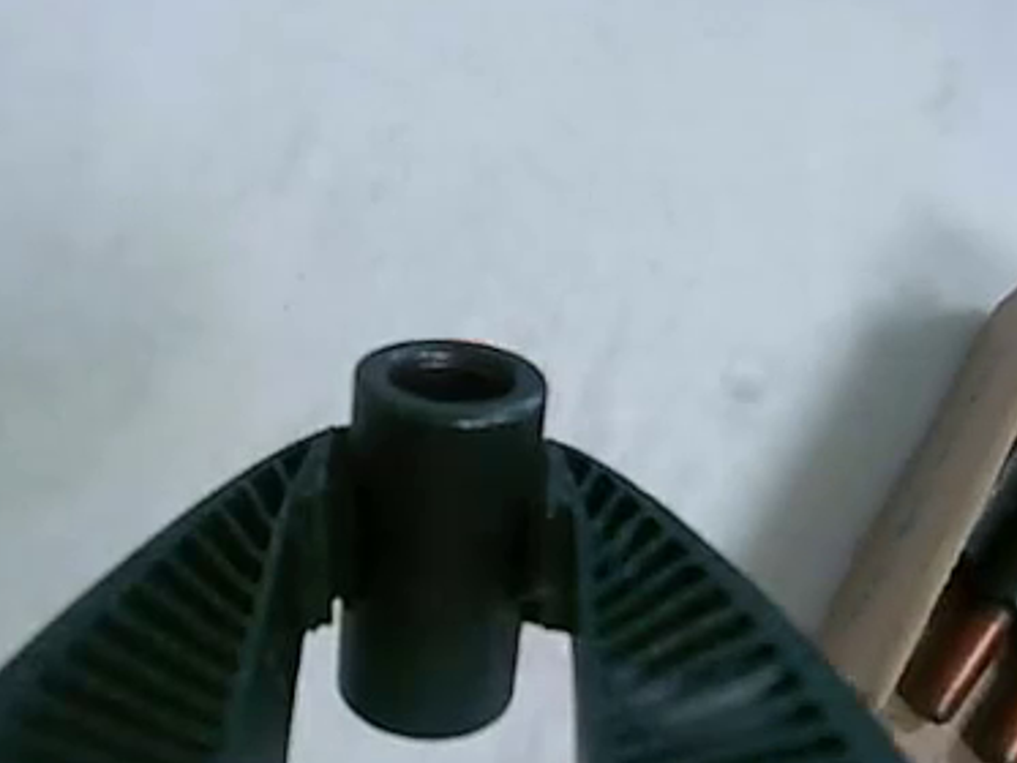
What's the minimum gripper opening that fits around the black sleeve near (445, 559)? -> approx. 0.020 m
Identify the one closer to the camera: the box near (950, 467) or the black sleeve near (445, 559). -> the black sleeve
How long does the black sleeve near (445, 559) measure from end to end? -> approx. 0.043 m
